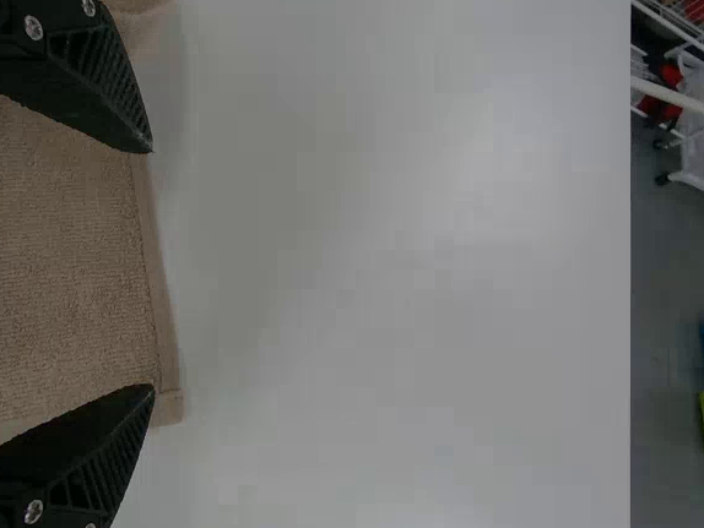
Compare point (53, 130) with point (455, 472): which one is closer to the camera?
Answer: point (53, 130)
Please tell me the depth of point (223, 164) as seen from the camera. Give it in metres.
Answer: 0.26 m
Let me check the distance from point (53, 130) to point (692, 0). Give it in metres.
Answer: 1.59 m
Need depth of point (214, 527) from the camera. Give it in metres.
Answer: 0.22 m
